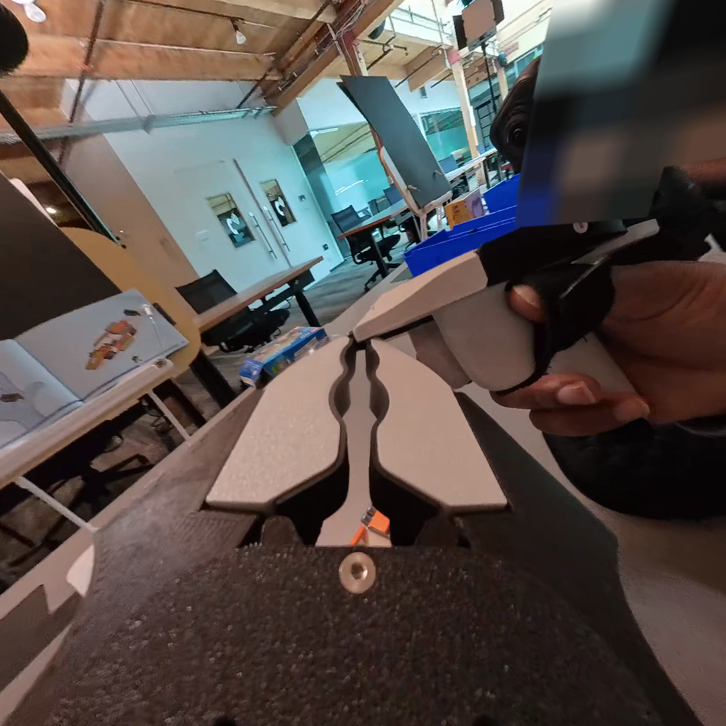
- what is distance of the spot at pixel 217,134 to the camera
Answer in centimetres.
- 479.1 cm, roughly.
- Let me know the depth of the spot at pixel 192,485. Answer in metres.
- Roughly 0.066 m from the viewpoint.
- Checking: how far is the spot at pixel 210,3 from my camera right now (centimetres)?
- The spot at pixel 210,3 sits about 341.0 cm away.
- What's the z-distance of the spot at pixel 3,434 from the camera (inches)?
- Looks like 11.9 in.
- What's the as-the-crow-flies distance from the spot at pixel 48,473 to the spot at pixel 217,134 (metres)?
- They're about 5.371 m apart.
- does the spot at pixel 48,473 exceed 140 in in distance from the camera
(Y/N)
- N
